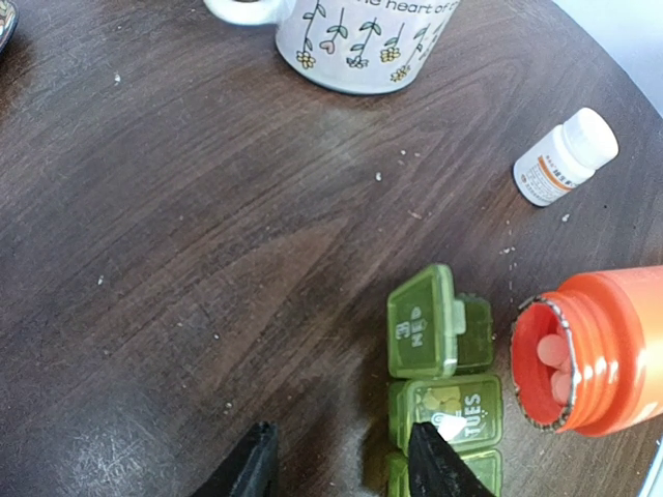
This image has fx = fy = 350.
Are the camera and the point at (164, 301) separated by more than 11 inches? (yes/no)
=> No.
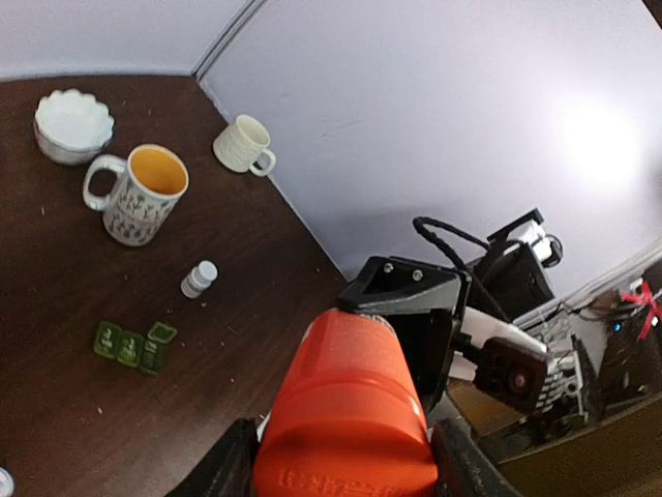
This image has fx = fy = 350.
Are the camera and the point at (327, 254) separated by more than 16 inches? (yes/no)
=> Yes.
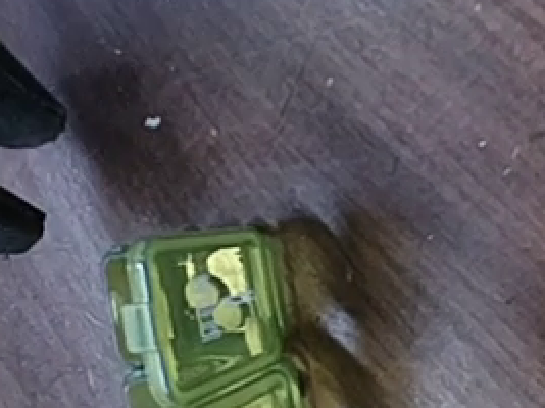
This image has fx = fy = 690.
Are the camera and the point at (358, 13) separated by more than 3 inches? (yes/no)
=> Yes.
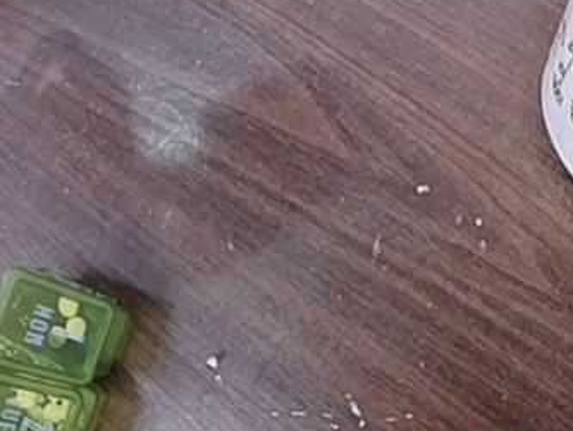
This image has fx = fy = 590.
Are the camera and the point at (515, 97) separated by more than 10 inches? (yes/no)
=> No.
